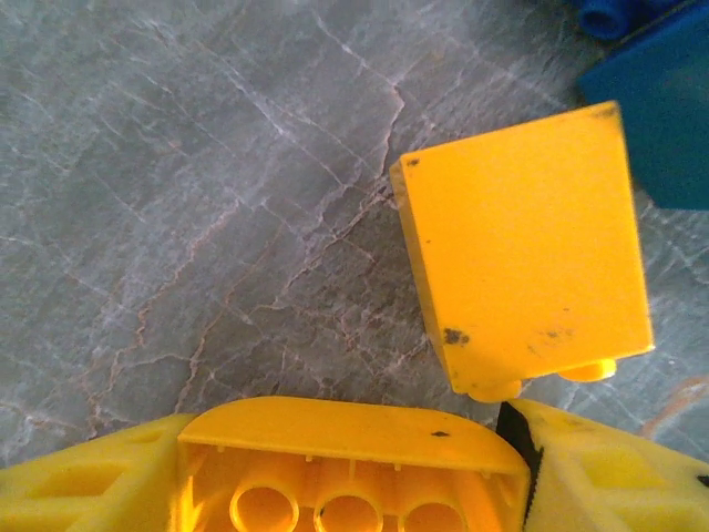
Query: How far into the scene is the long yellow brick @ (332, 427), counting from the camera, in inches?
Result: 3.2 in.
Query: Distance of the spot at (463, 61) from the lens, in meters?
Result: 0.090 m.
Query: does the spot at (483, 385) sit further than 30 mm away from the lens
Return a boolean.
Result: True
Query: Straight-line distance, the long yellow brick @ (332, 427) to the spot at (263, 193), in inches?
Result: 2.0 in.
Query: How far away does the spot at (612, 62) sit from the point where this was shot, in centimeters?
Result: 7.6 cm.
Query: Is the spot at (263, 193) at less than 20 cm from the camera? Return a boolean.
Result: True
